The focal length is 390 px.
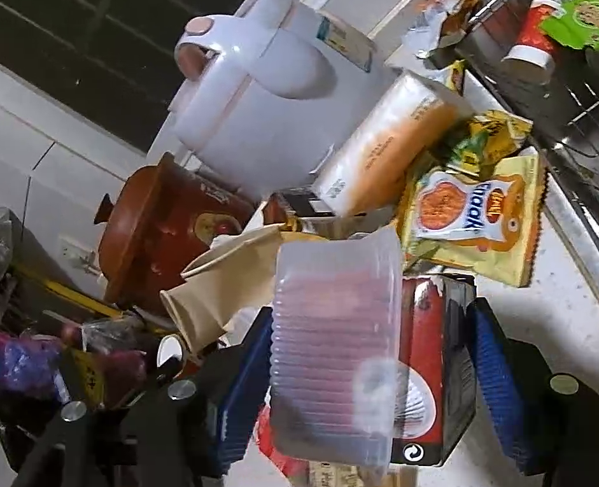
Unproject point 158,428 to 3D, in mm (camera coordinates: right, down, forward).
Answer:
(-30, 38, 71)

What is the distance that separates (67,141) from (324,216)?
2.265 feet

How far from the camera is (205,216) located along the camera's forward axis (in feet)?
1.66

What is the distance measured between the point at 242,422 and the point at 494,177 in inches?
9.08

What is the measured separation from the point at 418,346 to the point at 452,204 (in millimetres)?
161

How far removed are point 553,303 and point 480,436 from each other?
8.9 centimetres

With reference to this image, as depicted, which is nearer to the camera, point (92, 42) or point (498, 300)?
point (498, 300)

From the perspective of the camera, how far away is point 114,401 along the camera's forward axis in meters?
0.66

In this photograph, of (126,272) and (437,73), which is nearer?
(437,73)

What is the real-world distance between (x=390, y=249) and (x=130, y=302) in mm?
505

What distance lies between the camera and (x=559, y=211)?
0.20 metres

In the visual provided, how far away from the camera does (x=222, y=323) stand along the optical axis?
332 mm

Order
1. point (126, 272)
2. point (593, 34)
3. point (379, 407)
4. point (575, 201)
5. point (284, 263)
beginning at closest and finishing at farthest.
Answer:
1. point (379, 407)
2. point (284, 263)
3. point (575, 201)
4. point (593, 34)
5. point (126, 272)

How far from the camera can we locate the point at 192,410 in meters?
0.08

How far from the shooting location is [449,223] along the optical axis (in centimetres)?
23.1

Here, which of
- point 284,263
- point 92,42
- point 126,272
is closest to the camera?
point 284,263

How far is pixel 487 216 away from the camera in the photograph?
0.22 meters

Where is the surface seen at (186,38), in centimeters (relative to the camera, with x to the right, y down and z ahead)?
(-11.8, -19.2, 33.0)

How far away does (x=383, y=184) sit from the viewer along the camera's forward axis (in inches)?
10.61

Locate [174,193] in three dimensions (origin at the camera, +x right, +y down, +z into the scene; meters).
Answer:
(-0.168, -0.062, 0.499)

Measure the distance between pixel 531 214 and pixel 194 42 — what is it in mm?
319

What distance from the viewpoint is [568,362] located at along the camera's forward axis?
0.535 feet
